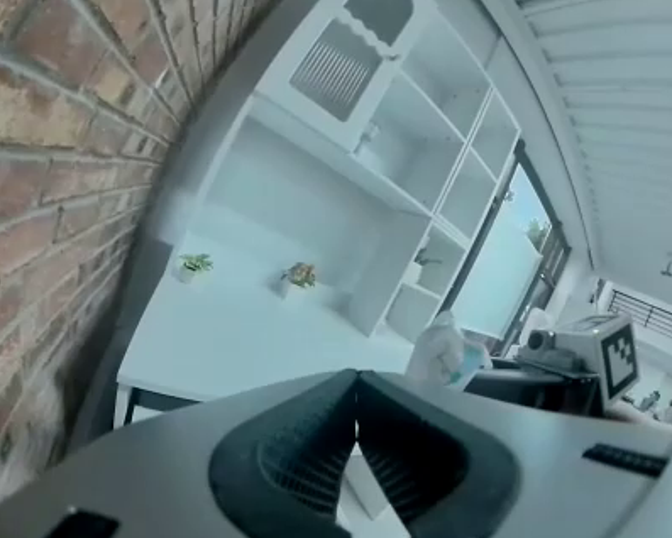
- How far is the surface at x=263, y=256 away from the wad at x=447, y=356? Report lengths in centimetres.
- 88.6 centimetres
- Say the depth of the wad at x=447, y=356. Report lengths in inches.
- 5.6 inches
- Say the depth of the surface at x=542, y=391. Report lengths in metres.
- 0.149 metres
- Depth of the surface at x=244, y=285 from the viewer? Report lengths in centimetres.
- 82.5 centimetres
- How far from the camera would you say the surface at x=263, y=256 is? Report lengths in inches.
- 37.6 inches
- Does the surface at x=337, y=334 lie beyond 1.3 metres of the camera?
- no
